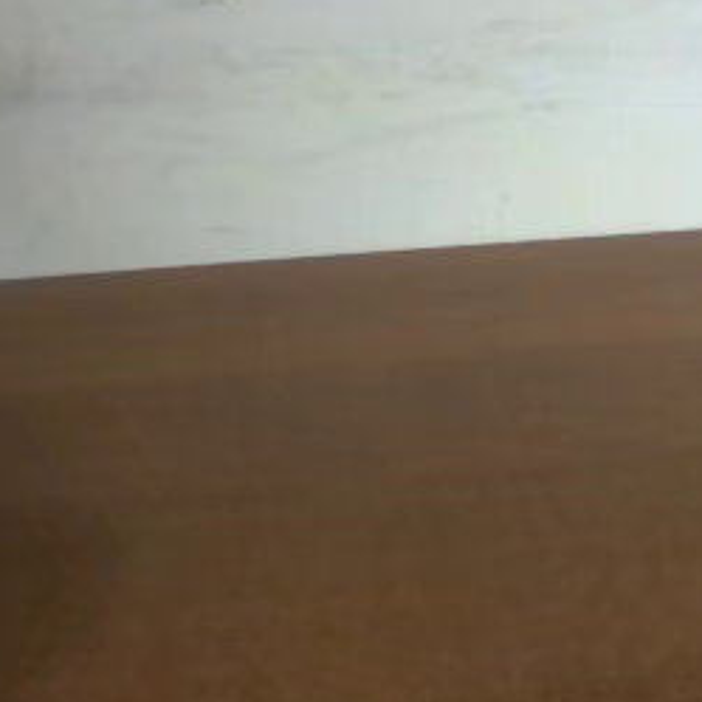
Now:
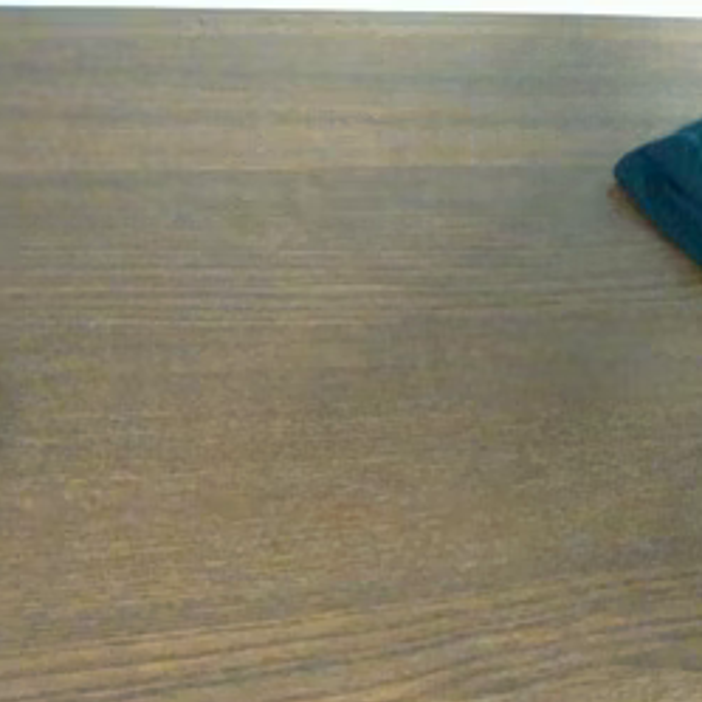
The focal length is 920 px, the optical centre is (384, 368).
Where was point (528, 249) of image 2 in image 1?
[633, 402]
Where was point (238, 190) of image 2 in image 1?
[346, 378]
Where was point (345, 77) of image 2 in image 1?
[441, 293]
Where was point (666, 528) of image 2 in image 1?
out of view
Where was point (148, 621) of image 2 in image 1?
out of view
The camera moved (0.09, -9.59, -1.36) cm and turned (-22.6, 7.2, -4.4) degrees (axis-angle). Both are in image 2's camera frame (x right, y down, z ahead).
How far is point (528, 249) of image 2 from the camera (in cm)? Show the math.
Match in image 1: (633, 402)
Lens distortion: small
With the camera's turn undone = (633, 402) rotated by (22.6, -7.2, 4.4) degrees = (533, 44)
Disparity in y = 44 − 249 = -205 px
Pixels from centre = 44 − 368 = -324 px
Depth = (focal length × move down − pixels from centre × move ahead) ÷ disparity = (920 × (-9.59) − (-324) × (-1.36)) ÷ (-205) = (-8822.8 − 440.64) ÷ (-205) = -9263.44 ÷ (-205) = 45.2 cm
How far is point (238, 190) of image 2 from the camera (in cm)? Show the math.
Match in image 1: (346, 378)
Lens distortion: small
With the camera's turn undone = (346, 378) rotated by (22.6, -7.2, 4.4) degrees = (234, -14)
Disparity in y = -14 − 190 = -204 px
Pixels from centre = -14 − 368 = -382 px
Depth = (focal length × move down − pixels from centre × move ahead) ÷ disparity = (920 × (-9.59) − (-382) × (-1.36)) ÷ (-204) = (-8822.8 − 519.52) ÷ (-204) = -9342.32 ÷ (-204) = 45.8 cm
